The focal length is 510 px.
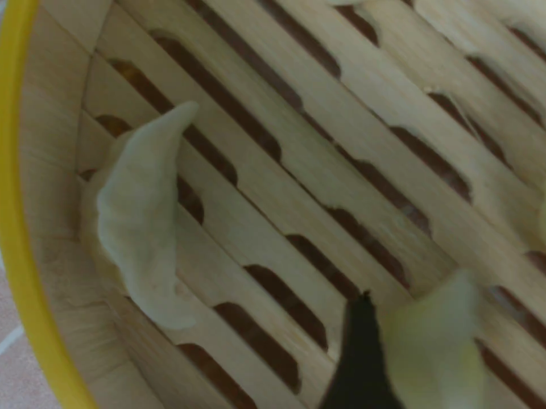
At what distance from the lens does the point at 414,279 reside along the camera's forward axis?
144 mm

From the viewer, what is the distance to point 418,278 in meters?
0.144

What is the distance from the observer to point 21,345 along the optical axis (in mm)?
151

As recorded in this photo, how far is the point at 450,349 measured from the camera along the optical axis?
13.5cm
